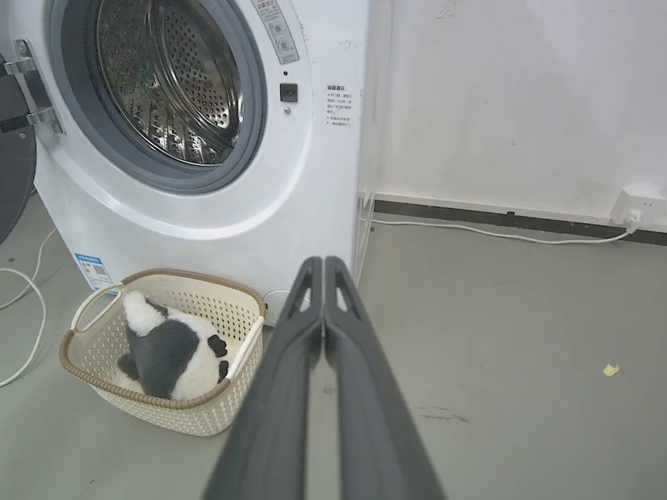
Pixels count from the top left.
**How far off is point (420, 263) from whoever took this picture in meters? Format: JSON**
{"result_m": 0.911}

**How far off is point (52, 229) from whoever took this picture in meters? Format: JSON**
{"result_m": 1.019}

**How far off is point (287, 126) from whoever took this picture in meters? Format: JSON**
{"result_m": 0.447}

